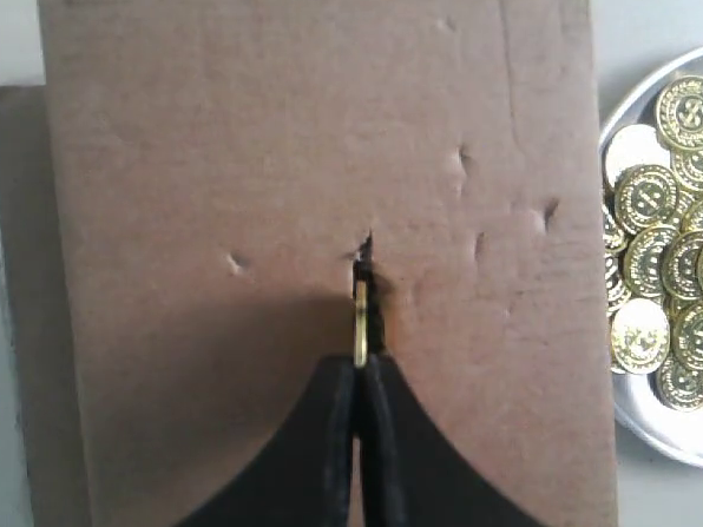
distance camera to pixel x=57, y=80:
12.9 centimeters
estimated depth of pixel x=651, y=310:
27.3 centimeters
farther from camera (pixel x=473, y=526 vs the box at pixel x=219, y=164):
the box at pixel x=219, y=164
pixel x=57, y=80 distance from the box at pixel x=219, y=164:
3.9 centimeters
pixel x=217, y=27 depth (from camera):
13.3 centimeters
